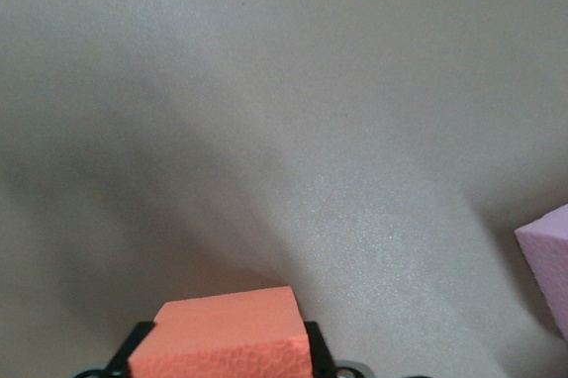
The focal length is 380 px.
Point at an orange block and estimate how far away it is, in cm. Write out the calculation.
Position in the image: (222, 365)
Edge pixels: (132, 374), (309, 358)
Size in the image = √((309 − 132)² + (374 − 358)²) = 178 px
Physical size ≈ 5.4 cm
Depth = focal length × physical size / size in the image = 380 × 5.4 / 178 = 11.5 cm
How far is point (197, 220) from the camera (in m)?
0.174
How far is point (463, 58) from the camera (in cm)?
17.2
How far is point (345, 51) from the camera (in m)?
0.172
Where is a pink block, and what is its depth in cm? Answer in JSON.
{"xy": [542, 238], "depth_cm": 15.8}
